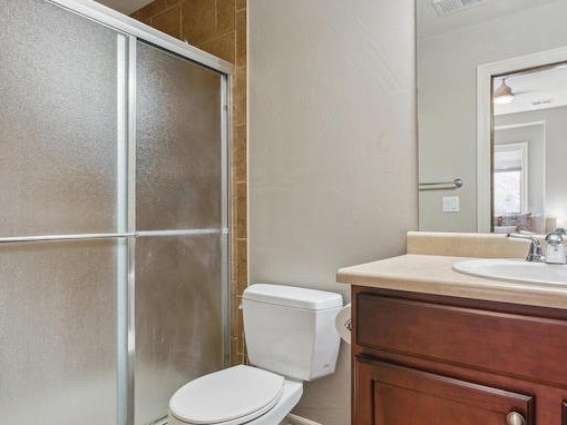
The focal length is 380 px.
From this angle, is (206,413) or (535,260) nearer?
(535,260)

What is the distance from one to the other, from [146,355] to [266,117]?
4.06 ft

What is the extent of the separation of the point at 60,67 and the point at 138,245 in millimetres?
732

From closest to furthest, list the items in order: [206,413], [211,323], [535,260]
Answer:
[535,260] < [206,413] < [211,323]

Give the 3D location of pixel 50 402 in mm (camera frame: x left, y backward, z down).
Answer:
(832, -1418, 682)

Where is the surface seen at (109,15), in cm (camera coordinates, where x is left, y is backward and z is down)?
(68, -156, -78)

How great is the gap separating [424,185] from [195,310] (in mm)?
1244

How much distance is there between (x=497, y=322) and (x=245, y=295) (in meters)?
1.13

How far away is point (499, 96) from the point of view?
1.32 metres

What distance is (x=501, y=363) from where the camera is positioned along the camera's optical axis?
752mm

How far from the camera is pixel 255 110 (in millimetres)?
1955

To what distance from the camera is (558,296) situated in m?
0.69

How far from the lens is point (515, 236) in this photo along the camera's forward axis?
3.60ft

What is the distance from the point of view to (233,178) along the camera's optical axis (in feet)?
6.72

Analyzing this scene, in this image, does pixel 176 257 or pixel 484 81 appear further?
pixel 176 257

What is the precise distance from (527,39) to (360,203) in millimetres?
827

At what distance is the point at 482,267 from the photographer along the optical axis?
1062 millimetres

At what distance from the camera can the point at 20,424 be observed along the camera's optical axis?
134cm

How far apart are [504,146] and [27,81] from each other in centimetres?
167

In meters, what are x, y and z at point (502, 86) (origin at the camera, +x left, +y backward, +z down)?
(-0.79, -1.31, -0.45)

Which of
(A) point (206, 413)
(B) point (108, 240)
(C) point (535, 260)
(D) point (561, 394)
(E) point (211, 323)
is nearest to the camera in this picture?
(D) point (561, 394)

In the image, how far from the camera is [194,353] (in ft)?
6.27

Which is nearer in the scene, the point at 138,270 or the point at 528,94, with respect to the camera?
the point at 528,94
